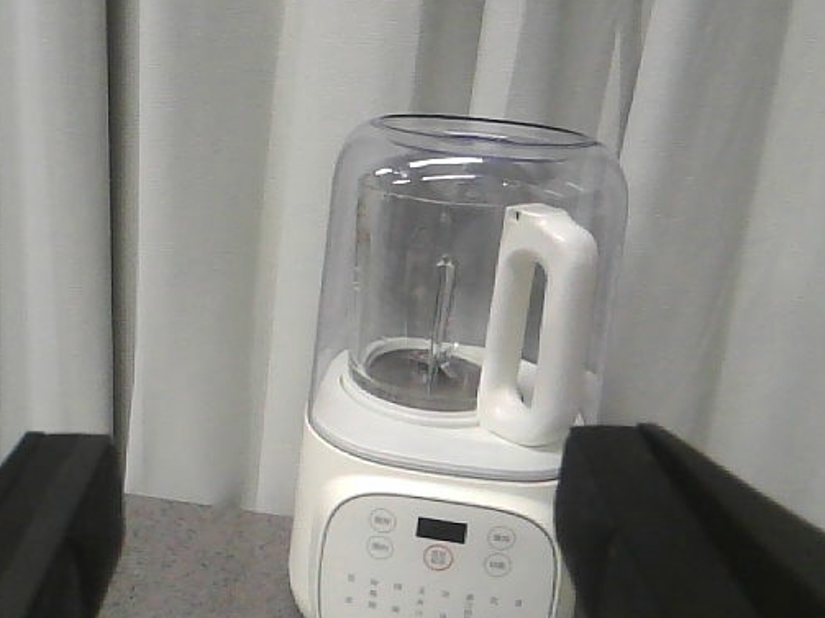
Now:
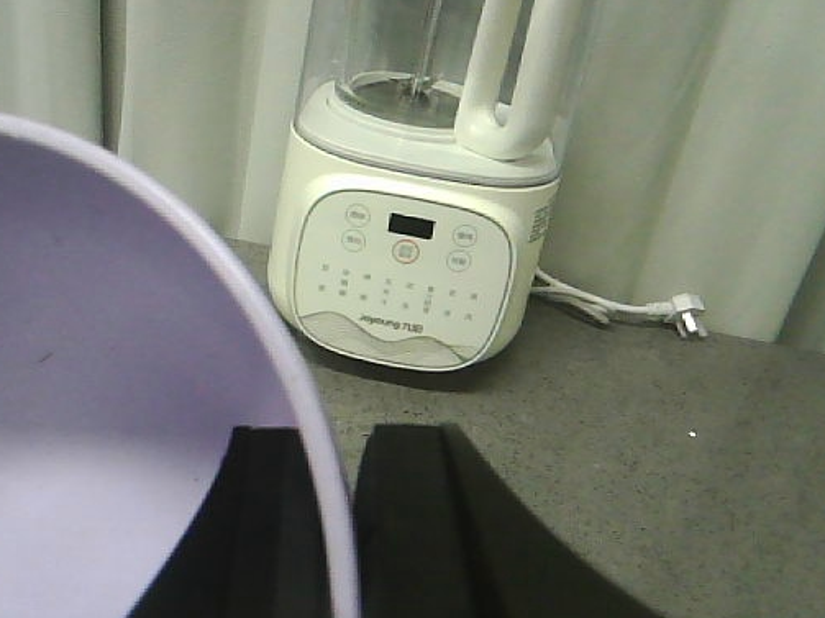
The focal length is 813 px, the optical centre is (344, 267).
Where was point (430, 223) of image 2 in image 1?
[462, 526]
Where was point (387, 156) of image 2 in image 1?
[410, 455]
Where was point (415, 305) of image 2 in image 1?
[454, 616]
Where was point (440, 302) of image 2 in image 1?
[481, 611]
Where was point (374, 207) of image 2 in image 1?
[400, 511]
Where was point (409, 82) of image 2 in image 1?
[425, 357]
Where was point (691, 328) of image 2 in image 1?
hidden
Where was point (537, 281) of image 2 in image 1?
hidden
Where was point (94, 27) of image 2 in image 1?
[106, 310]
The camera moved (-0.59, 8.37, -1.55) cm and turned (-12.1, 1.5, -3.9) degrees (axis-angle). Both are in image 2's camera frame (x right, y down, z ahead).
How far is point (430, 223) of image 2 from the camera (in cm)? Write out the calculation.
In image 1: (462, 526)
Lens distortion: small
Corrected for the turn = (462, 526) rotated by (12.1, -1.5, 3.9) degrees = (424, 352)
Shift in y = 352 - 223 = 129 px
Pixels from centre = 352 - 267 = 85 px
Depth = (focal length · move down - pixels from centre · move ahead) / shift = (813 · 8.37 - 85 · (-1.55)) / 129 = (6804.81 - (-131.75)) / 129 = 6936.56 / 129 = 53.8 cm
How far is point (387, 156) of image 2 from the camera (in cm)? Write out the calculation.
In image 1: (410, 455)
Lens distortion: small
Corrected for the turn = (410, 455) rotated by (12.1, -1.5, 3.9) degrees = (380, 283)
Shift in y = 283 - 156 = 127 px
Pixels from centre = 283 - 267 = 16 px
Depth = (focal length · move down - pixels from centre · move ahead) / shift = (813 · 8.37 - 16 · (-1.55)) / 127 = (6804.81 - (-24.8)) / 127 = 6829.61 / 127 = 53.8 cm
